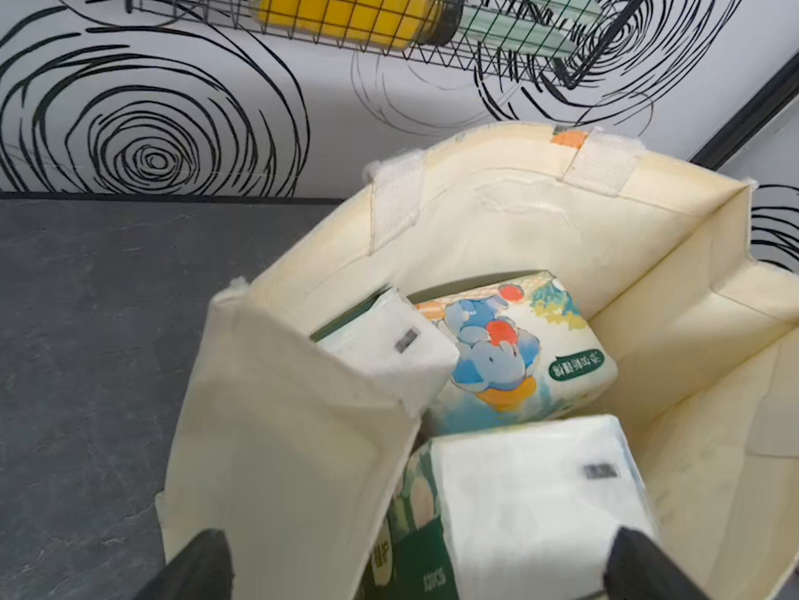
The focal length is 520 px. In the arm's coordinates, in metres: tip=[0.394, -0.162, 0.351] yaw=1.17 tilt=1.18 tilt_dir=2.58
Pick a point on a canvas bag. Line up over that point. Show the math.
Canvas bag: pixel (723, 335)
Spot straight below the gripper: (358, 586)
Error right in the image ≈ 0.238 m
Error up in the image ≈ 0.146 m
Image right, in the arm's axes = (cos(yaw), sin(yaw)) = (cos(1.17), sin(1.17)) = (0.390, 0.921)
Image up, in the arm's axes = (-sin(yaw), cos(yaw)) = (-0.921, 0.390)
Move = error right · image right + error up · image up = 0.238 · (0.390, 0.921) + 0.146 · (-0.921, 0.390) = (-0.042, 0.276) m
Target = tip + move = (0.394, -0.162) + (-0.042, 0.276) = (0.352, 0.114) m
Distance to move = √((-0.042)² + 0.276²) = 0.279 m
Lined up to begin with (within 0.02 m)? 0.279 ≥ 0.02, so no
